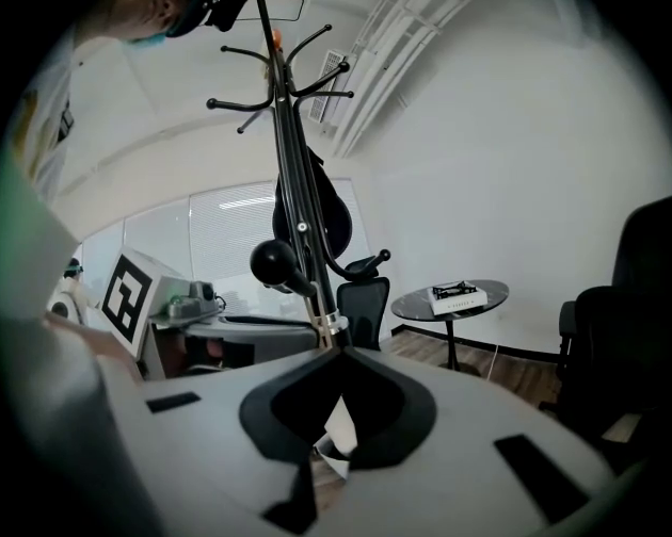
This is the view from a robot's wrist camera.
camera to the round table at pixel [417, 307] distance pls
[metres] Reply in plain English.
From the lens, the round table at pixel [417, 307] is about 0.922 metres away.
What depth does the camera see the surface at [483, 303] at, in metres? Reply in plain English.
In camera coordinates, the surface at [483, 303] has a depth of 0.566 metres.
Compute the depth of the surface at [233, 147] in camera coordinates. [metres] Reply in plain English.
From the viewpoint of this photo, the surface at [233, 147] is 1.646 metres away.
How far does the surface at [402, 304] lie from the point of view of this shot, in metres? Reply in plain English.
The surface at [402, 304] sits 1.069 metres from the camera.
need distance the surface at [233, 147] to the surface at [483, 303]
[metres] Reply in plain English.
Measured in 3D, the distance from the surface at [233, 147] to the surface at [483, 303] is 2.931 metres.
How far does the camera sit from the surface at [329, 257], in metres? Reply in plain English.
The estimated depth of the surface at [329, 257] from the camera is 0.209 metres.
